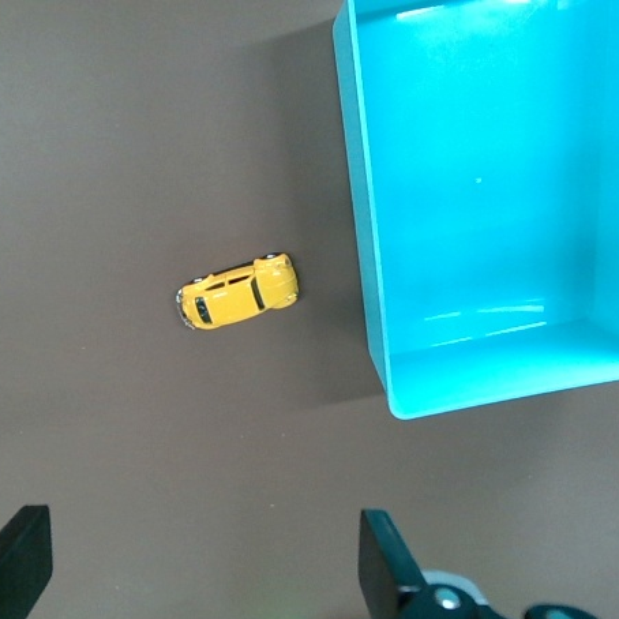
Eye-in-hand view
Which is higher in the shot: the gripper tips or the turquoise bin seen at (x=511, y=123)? the turquoise bin seen at (x=511, y=123)
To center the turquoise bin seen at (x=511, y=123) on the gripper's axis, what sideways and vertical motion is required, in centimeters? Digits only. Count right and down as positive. (24.1, -20.1)
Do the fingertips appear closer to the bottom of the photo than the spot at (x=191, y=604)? no
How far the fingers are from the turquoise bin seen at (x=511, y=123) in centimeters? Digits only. 43.7
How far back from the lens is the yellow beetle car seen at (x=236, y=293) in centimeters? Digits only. 45.4
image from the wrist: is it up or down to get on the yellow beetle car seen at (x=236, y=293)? up
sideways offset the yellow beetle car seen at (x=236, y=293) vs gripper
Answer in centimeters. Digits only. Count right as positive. 0.7
